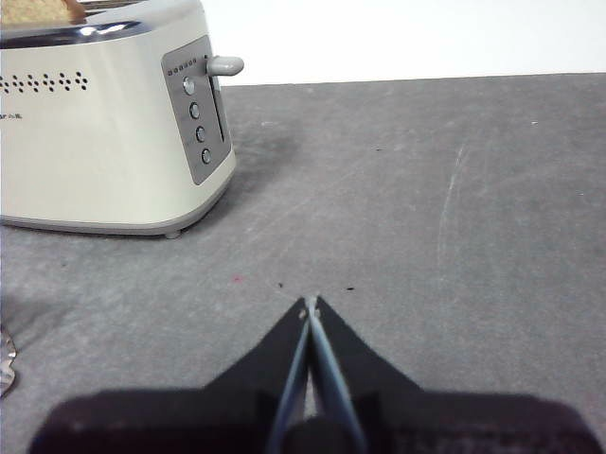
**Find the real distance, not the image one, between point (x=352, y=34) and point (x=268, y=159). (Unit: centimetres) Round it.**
Approx. 32 cm.

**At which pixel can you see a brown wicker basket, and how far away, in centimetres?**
I don't see any brown wicker basket in this image.

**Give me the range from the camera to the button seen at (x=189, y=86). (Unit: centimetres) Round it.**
Approx. 35 cm.

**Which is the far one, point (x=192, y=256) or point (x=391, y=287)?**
Point (x=192, y=256).

